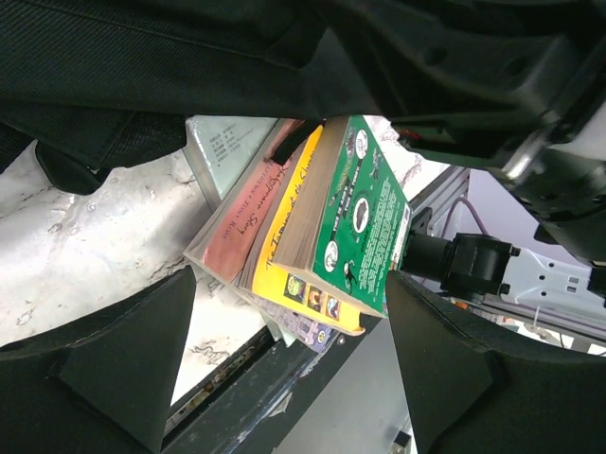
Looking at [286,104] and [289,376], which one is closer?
[286,104]

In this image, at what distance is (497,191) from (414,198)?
292 mm

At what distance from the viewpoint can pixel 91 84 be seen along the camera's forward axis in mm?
135

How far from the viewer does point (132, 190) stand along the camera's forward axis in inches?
7.74

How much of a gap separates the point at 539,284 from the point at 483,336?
0.411 metres

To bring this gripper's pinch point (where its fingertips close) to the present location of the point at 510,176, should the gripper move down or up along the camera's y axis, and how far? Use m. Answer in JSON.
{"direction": "up", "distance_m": 0.037}

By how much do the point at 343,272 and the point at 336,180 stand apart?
0.238ft

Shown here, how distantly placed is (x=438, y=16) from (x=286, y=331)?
246 millimetres

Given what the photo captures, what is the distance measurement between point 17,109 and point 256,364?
261 millimetres

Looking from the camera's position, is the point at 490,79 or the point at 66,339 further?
the point at 490,79

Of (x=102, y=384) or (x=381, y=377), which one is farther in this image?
(x=381, y=377)

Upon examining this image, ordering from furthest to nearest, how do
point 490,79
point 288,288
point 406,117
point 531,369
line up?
point 288,288 > point 406,117 > point 490,79 > point 531,369

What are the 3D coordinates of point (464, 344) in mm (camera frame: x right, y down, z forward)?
(33, 23, 76)

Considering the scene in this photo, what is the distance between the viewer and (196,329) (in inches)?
10.16

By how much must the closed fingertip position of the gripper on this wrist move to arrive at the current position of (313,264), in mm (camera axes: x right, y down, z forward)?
(12, 2, 91)

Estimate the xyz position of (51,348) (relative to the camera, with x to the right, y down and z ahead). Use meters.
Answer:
(-0.049, 0.023, 0.071)

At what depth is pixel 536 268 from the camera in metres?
0.427

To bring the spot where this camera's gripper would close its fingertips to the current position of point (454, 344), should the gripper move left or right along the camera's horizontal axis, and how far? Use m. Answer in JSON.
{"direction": "right", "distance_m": 0.039}

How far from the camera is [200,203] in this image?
235mm

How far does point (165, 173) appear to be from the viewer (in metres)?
0.211

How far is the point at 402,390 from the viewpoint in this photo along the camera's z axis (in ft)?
2.404

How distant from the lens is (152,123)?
6.71 inches

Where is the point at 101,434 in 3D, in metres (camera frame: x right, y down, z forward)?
(-0.045, 0.045, 0.081)

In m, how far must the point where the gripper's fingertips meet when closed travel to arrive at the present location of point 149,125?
0.097

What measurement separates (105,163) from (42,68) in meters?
0.048

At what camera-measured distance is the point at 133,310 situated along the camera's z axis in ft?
0.322

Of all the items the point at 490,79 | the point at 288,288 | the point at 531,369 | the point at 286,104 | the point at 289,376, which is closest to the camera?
the point at 531,369
